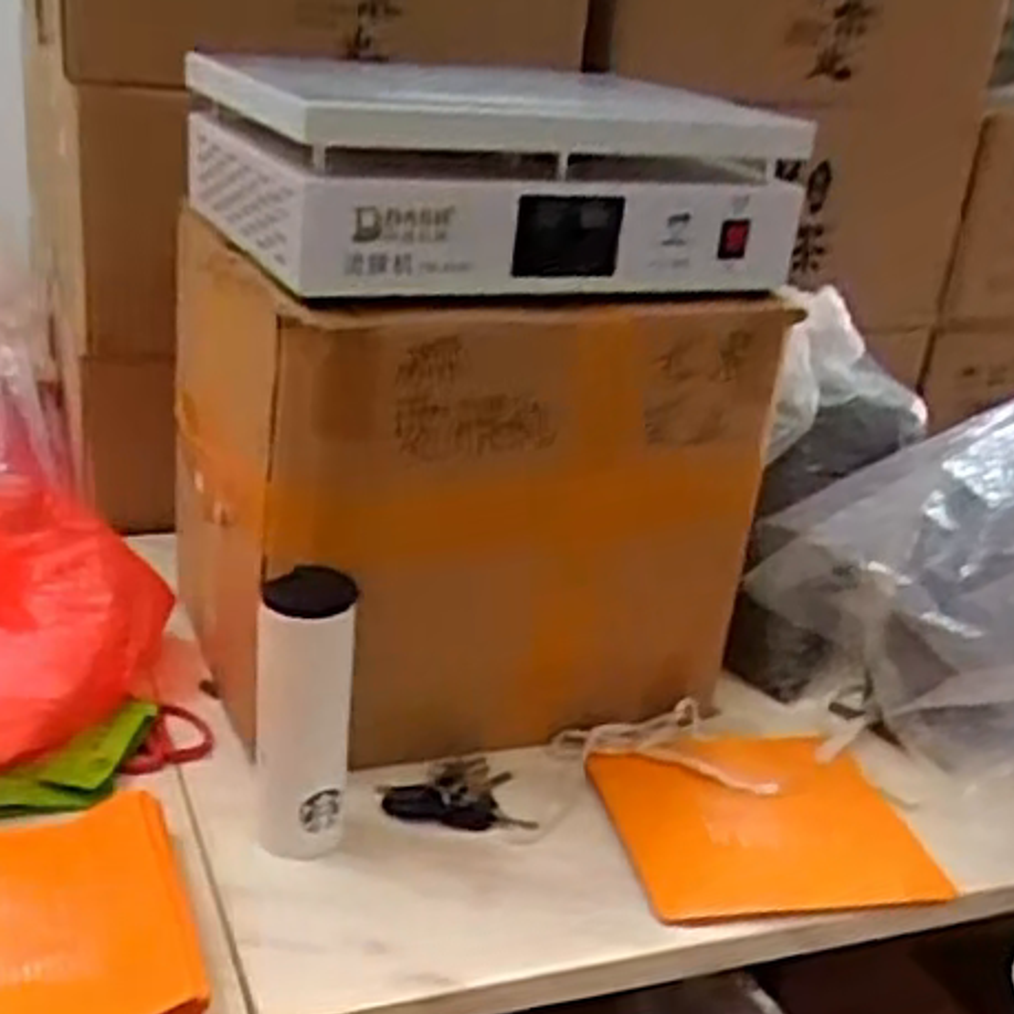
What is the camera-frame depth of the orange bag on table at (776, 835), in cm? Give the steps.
Opposite edges: (586, 762), (954, 896)
True span across the line of sight ≈ 32.3 cm
Span in the image = √((954 − 586)² + (896 − 762)²) = 392 px
Focal length ≈ 1320 px
Distance = focal length × true span / span in the image = 1320 × 32.3 / 392 = 108.8 cm
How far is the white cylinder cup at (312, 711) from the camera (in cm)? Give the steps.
Opposite edges: (312, 565), (294, 859)
True span across the line of sight ≈ 21.7 cm
Span in the image = √((312 − 294)² + (859 − 565)²) = 295 px
Distance = focal length × true span / span in the image = 1320 × 21.7 / 295 = 97.1 cm
